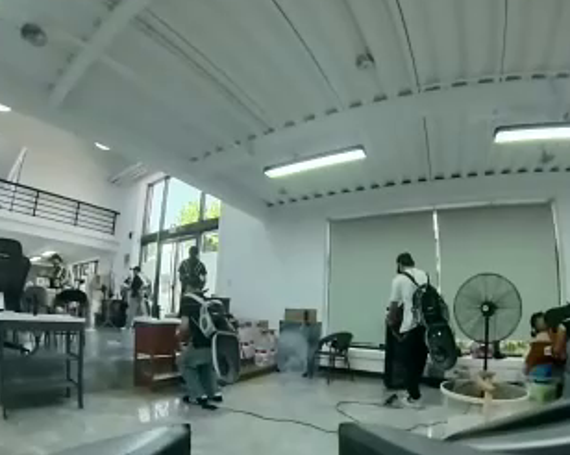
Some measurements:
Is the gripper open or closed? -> It looks open.
What is the true 3D distance from the surface at (x=86, y=165) to the surface at (x=378, y=193), in feet? Return JSON. -> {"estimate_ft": 22.1}
How far apart are the fan at (x=485, y=306) and the surface at (x=276, y=237) in real space, point to point, in feet? Return JSON. -> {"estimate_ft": 11.9}
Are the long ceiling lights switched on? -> Yes, they are on.
How far from the camera would you say the surface at (x=86, y=165) is, in feet? Return JSON. -> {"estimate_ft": 20.3}
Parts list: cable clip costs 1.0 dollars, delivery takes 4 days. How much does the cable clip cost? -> The cable clip costs 1.0 dollars.
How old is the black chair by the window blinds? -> Can't tell from the photo.
Depth of the fan at (x=485, y=306) from the viewer, in feet? Return JSON. -> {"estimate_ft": 9.4}
